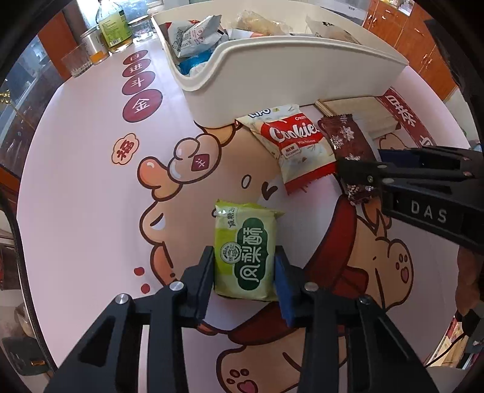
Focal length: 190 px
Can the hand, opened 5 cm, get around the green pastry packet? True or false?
True.

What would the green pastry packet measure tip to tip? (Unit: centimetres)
6.1 cm.

